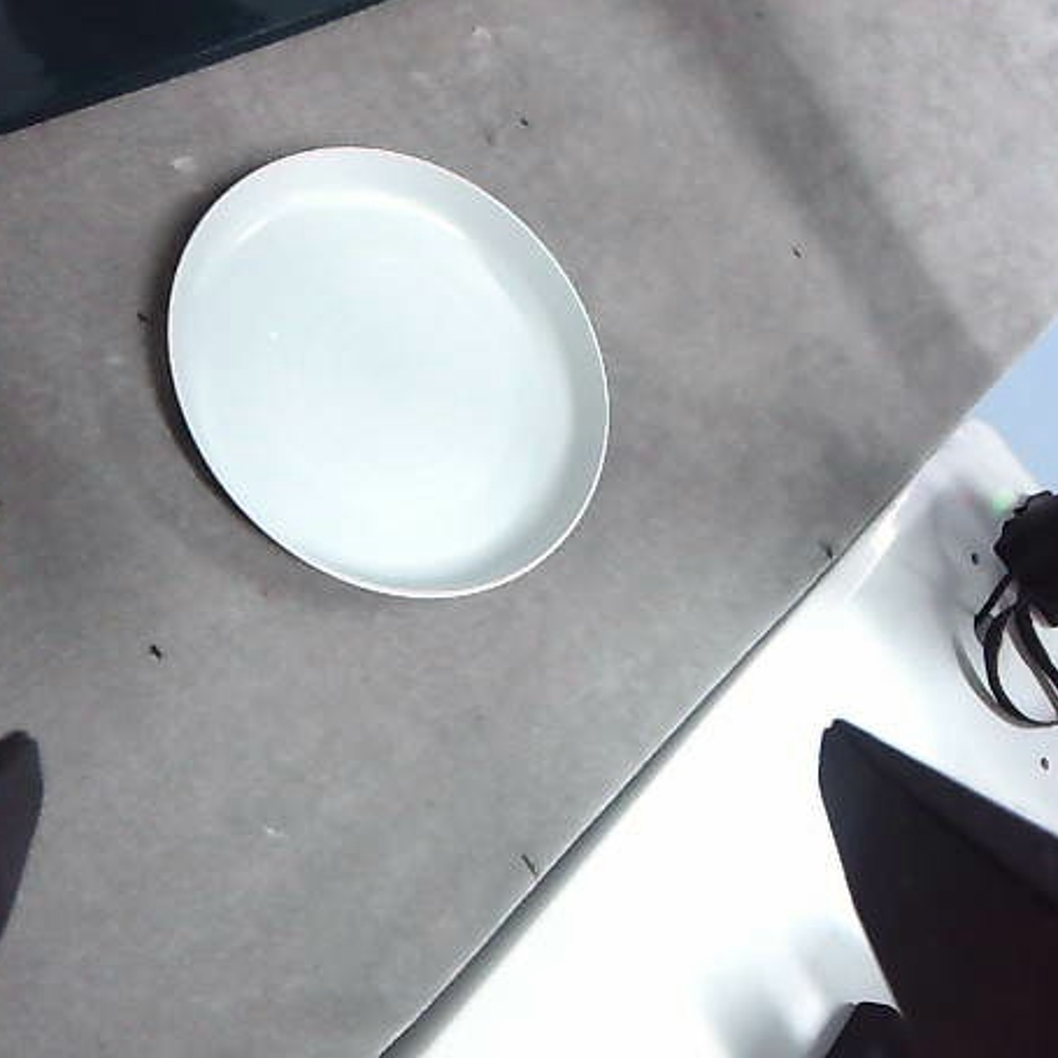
[request] The grey table at pixel <766, 338> vs the dark tray at pixel <138, 12>, which is nearer the lens?
A: the grey table B: the dark tray
[reply] B: the dark tray
[request] The white plate at pixel <387, 370> is how far from the camera?
A: 168.2 cm B: 84.2 cm C: 335.8 cm D: 42.2 cm
[reply] D: 42.2 cm
[request] teleop here, will the white plate at pixel <387, 370> fit between the pads at 30 cm open?
A: Yes B: No
[reply] A: Yes
